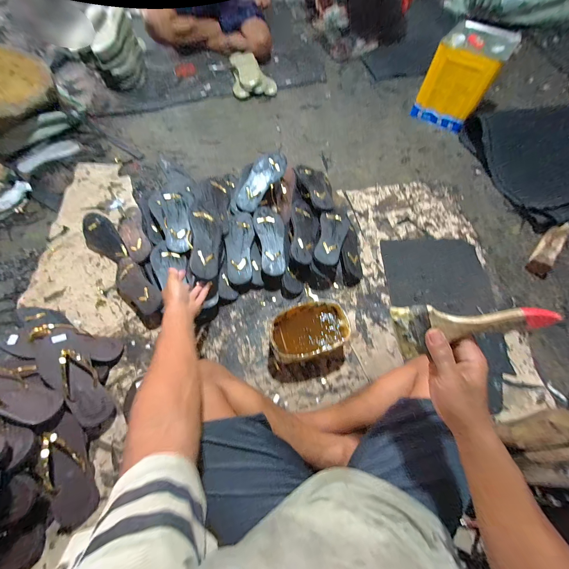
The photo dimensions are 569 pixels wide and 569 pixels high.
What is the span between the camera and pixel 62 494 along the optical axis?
516 mm

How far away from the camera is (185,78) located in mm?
1246

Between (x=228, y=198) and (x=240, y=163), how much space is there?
0.974 ft

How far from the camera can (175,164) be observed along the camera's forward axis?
995mm

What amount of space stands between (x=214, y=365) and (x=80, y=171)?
98.5cm

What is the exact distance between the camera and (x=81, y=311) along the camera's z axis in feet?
2.370

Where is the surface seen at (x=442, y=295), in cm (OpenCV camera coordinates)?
(46.1, 3.2, 74.3)

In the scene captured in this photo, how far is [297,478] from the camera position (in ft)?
1.396

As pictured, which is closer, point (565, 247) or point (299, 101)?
point (565, 247)

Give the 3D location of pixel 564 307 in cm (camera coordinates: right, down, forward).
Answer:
(80.6, 6.7, 73.1)

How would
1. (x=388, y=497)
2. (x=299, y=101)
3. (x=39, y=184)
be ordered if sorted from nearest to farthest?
(x=388, y=497), (x=39, y=184), (x=299, y=101)

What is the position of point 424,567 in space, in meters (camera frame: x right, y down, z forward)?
(0.177, 0.358, 0.321)

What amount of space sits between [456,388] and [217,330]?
22.18 inches

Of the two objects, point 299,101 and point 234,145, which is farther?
point 299,101

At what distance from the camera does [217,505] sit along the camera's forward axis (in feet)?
1.197

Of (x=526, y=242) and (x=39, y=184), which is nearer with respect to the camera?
(x=526, y=242)

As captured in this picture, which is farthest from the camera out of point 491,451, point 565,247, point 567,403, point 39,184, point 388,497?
point 39,184

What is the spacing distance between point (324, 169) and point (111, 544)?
1.074m

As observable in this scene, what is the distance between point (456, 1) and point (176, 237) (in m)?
2.373

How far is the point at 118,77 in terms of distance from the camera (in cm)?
113.3

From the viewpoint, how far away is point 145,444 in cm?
27.7

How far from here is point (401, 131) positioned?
1120 mm

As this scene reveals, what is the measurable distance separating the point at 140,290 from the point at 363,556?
2.286 feet
